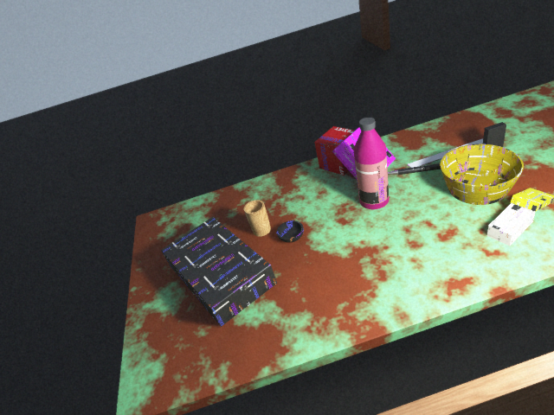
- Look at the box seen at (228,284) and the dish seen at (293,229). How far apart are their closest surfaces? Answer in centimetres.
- 7.5 centimeters
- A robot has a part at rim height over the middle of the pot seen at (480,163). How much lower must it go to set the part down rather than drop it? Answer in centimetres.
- 5.6 centimeters
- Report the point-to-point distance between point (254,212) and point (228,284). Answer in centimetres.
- 18.2 centimeters
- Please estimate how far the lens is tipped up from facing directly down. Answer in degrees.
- 52 degrees
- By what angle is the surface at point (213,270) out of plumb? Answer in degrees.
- 90 degrees
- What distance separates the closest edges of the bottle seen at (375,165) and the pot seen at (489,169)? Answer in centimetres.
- 10.9 centimeters
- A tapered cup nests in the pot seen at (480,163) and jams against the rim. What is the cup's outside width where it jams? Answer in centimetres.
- 14.6 centimeters
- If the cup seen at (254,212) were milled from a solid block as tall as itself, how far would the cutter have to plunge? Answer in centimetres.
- 6.6 centimeters
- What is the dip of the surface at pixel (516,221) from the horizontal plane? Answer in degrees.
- 1 degree
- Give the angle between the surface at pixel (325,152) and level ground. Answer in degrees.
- 90 degrees
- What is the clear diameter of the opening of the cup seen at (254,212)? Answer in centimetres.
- 3.8 centimeters
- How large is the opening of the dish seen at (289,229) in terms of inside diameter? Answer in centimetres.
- 5.1 centimeters
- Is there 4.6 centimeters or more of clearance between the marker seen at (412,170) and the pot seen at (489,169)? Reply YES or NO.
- NO
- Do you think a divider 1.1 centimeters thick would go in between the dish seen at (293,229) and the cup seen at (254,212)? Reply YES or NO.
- YES
